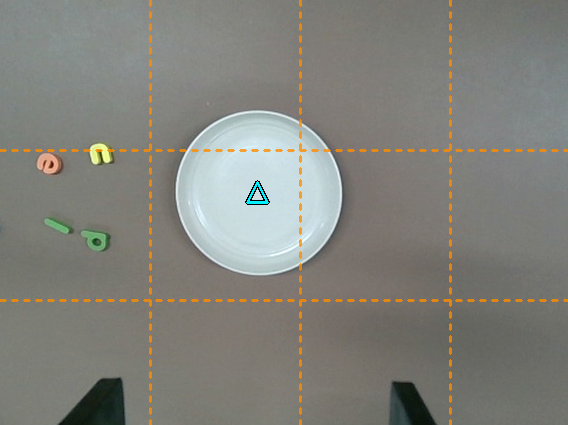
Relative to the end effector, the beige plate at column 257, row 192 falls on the left.
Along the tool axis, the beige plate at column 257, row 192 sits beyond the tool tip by 41 centimetres.
